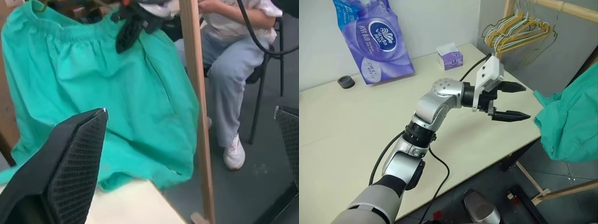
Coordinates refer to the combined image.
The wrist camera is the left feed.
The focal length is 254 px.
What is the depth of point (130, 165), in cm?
34.4
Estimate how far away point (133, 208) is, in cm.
30.3
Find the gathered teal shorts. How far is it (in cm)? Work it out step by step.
Position in the image: (88, 98)
Endpoints: (10, 92), (197, 102)
Apparent size = √((197 - 10)² + (102 - 92)²) = 187 px
Real size ≈ 30.3 cm
Distance from the camera = focal length · real size / apparent size = 254 · 30.3 / 187 = 41.2 cm
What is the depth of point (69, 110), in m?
0.421
